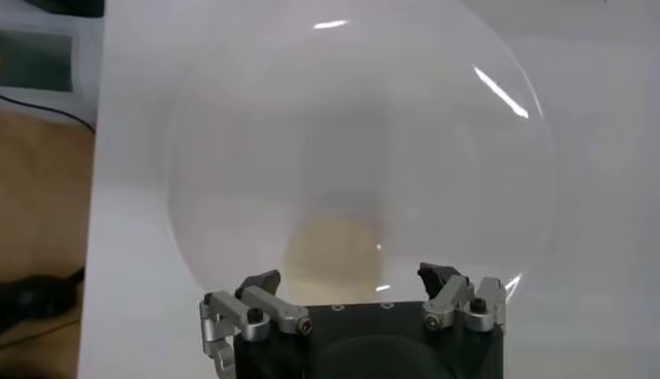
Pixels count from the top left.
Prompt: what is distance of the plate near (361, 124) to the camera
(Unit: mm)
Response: 292 millimetres

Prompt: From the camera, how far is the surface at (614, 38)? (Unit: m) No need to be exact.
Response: 0.32 metres

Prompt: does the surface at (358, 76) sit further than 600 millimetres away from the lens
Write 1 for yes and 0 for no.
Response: 0

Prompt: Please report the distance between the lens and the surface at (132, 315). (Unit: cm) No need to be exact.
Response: 28 centimetres

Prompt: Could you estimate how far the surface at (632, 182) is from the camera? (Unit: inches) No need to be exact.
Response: 13 inches

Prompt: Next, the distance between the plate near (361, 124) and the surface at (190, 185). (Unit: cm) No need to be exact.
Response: 15 centimetres

